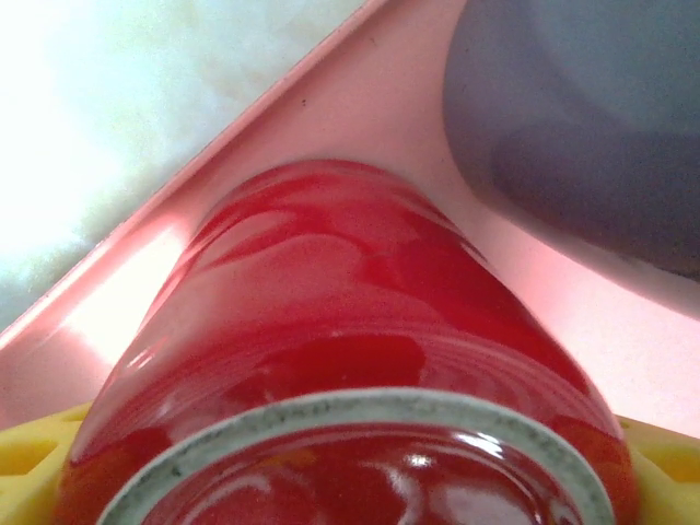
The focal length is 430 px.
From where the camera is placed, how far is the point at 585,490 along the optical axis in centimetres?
5.8

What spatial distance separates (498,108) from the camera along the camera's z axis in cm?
9.5

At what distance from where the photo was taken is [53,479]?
60 millimetres

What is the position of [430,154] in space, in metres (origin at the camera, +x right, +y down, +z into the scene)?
(0.025, -0.032, 0.122)

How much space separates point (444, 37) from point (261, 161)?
0.058m

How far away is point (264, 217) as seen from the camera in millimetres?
89

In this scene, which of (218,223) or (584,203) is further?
(218,223)

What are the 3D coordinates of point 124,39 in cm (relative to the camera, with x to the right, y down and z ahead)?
(-5.4, -5.6, 10.5)

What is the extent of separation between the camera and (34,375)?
0.134 metres

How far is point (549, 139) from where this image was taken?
7.9cm

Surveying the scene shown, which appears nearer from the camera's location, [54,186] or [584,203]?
[584,203]

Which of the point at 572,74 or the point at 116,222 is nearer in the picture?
the point at 572,74

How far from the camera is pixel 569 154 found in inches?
2.95

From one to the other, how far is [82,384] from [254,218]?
3.64 inches

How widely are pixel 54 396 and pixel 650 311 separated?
20.5 centimetres

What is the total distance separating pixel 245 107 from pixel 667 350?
17.1 centimetres

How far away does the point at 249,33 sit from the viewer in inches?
4.23
